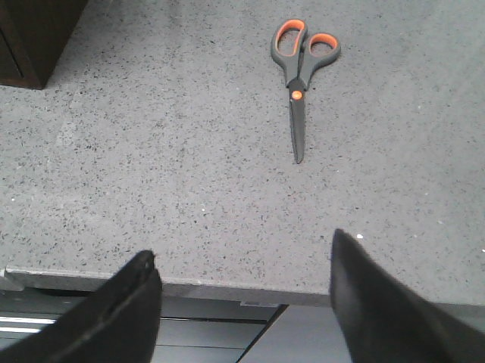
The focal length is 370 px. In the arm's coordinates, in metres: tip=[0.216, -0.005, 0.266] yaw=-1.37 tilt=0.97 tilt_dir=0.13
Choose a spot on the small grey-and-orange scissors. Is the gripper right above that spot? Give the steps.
Small grey-and-orange scissors: pixel (301, 79)
Where the gripper would land: (227, 359)
Offset right in the image ≈ 0.075 m
Offset up in the image ≈ 0.264 m
Image right, in the arm's axes = (cos(yaw), sin(yaw)) = (cos(-1.37), sin(-1.37)) = (0.199, -0.980)
Image up, in the arm's axes = (-sin(yaw), cos(yaw)) = (0.980, 0.199)
Move = offset right × image right + offset up × image up = 0.075 × (0.199, -0.980) + 0.264 × (0.980, 0.199) = (0.274, -0.021) m
Target = tip + move = (0.216, -0.005) + (0.274, -0.021) = (0.490, -0.026) m
Distance to move = √(0.274² + (-0.021)²) = 0.275 m
Lined up (within 0.02 m)? 0.275 ≥ 0.02, so no
